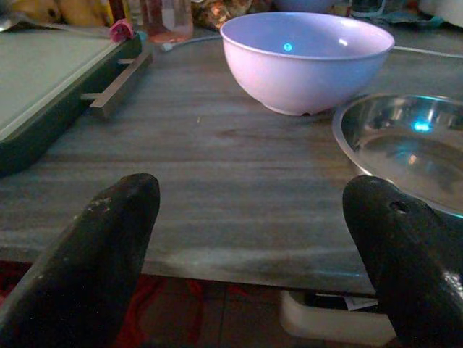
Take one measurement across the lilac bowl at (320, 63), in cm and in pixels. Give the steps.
Physical span ≈ 12.1 cm
Opposite edges: (228, 63), (383, 63)
Span in pixels = 383 − 228 = 155 px
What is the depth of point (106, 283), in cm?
6.5
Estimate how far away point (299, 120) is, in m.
0.262
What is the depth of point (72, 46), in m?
0.338
